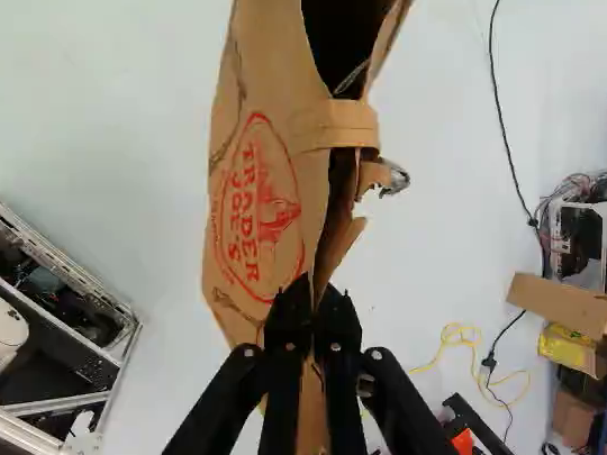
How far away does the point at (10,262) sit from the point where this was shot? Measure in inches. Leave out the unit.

26.8

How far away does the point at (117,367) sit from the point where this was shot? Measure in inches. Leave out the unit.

23.8

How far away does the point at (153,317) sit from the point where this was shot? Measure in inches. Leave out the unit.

36.1

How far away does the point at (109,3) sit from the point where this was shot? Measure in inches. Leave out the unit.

29.6

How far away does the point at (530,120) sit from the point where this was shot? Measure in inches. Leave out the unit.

55.1

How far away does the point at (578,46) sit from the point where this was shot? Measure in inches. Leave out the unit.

56.6

